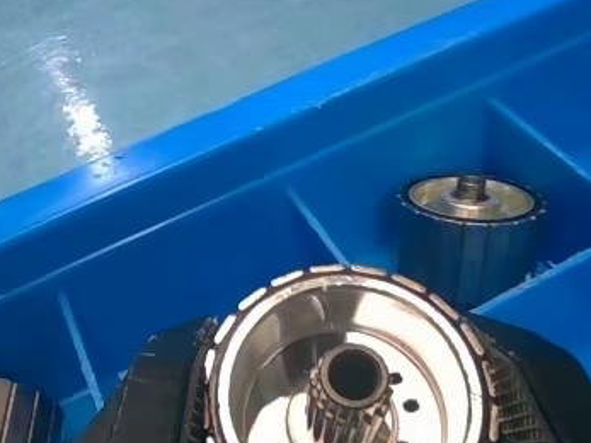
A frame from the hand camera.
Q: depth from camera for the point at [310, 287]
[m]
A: 0.091 meters.
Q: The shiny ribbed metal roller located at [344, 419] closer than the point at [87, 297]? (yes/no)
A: yes
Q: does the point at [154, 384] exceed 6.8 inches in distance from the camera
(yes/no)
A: no
